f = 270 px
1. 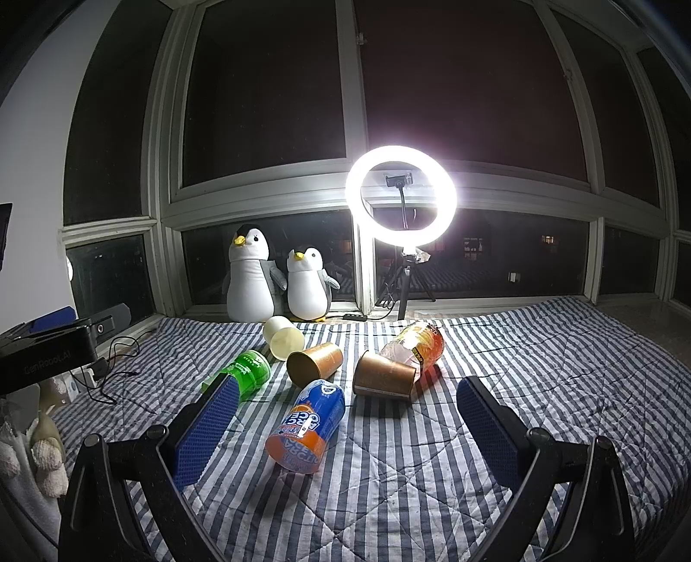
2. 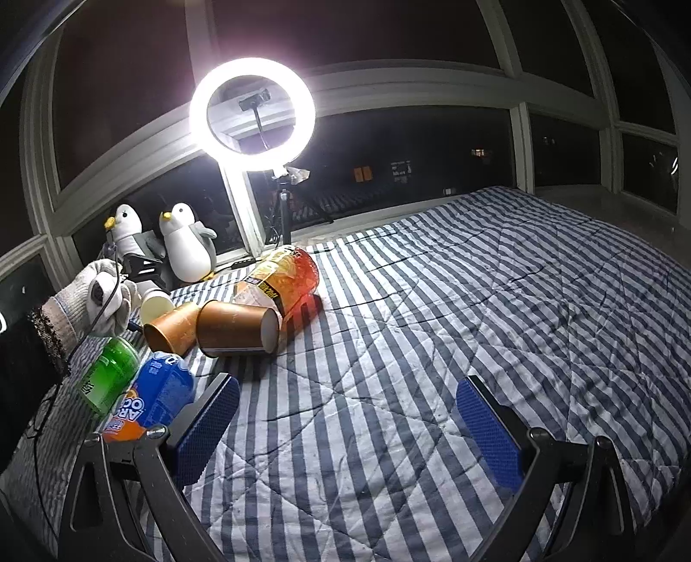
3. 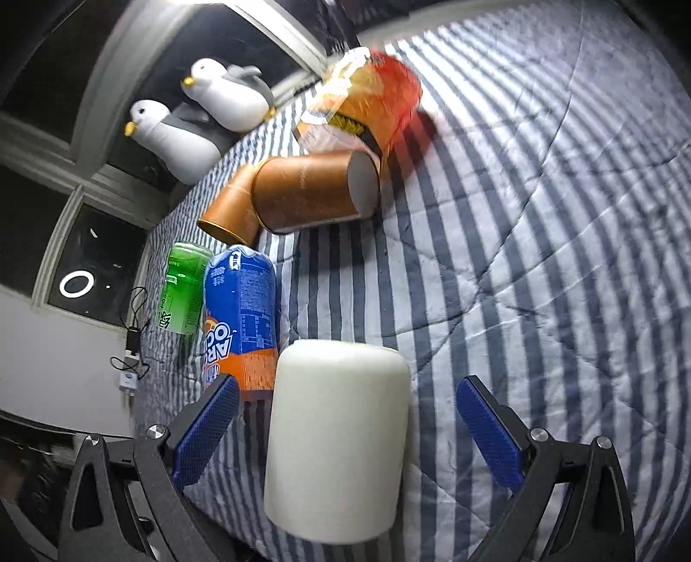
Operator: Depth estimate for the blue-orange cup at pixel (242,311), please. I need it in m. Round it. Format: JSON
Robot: {"answer_m": 0.19}
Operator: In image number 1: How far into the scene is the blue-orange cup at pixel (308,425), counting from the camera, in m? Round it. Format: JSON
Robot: {"answer_m": 0.27}
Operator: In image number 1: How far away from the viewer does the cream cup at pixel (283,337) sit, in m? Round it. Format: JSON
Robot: {"answer_m": 0.52}
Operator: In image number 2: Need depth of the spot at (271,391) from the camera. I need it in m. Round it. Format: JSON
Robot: {"answer_m": 0.25}
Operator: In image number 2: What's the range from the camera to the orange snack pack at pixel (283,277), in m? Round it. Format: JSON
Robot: {"answer_m": 0.32}
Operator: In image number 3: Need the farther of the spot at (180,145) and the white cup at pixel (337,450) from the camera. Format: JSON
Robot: {"answer": "spot at (180,145)"}
